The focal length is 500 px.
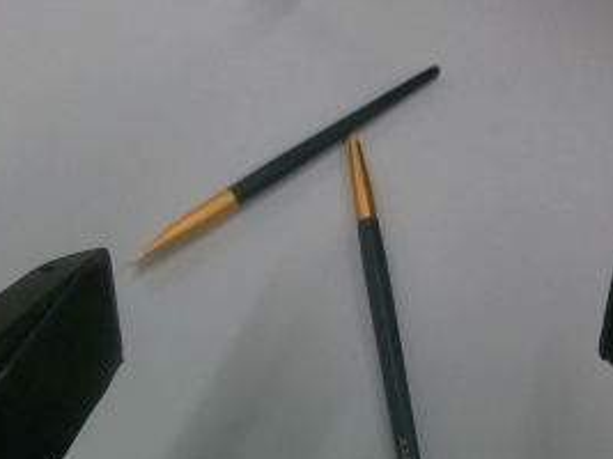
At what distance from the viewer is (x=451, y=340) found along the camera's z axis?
0.158 metres

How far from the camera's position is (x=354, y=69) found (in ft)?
0.707

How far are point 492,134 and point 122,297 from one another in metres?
0.154

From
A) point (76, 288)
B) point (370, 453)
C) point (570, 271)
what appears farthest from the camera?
point (570, 271)

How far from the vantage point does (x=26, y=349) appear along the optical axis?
65 millimetres

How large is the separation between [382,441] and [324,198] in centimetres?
8.4

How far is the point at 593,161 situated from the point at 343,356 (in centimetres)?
13.2

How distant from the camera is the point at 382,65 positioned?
21.8 centimetres

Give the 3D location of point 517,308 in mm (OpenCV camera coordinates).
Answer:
(71, 26, 165)

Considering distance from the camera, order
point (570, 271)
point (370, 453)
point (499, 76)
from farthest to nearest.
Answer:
point (499, 76)
point (570, 271)
point (370, 453)

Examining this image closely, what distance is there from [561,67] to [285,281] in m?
0.164

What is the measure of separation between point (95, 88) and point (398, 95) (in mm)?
123

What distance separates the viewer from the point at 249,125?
196 millimetres

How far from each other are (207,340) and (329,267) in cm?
4.6

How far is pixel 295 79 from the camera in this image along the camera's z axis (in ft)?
0.689

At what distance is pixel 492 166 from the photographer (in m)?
0.194

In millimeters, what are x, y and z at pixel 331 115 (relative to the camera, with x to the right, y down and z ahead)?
(10, -46, 201)

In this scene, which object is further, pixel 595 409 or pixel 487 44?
pixel 487 44

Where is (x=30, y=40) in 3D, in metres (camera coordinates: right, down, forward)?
(-0.117, -0.080, 0.211)

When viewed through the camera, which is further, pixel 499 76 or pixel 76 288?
pixel 499 76

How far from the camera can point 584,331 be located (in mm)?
163

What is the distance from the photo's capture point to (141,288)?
0.160 metres

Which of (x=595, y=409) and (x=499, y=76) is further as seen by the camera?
(x=499, y=76)
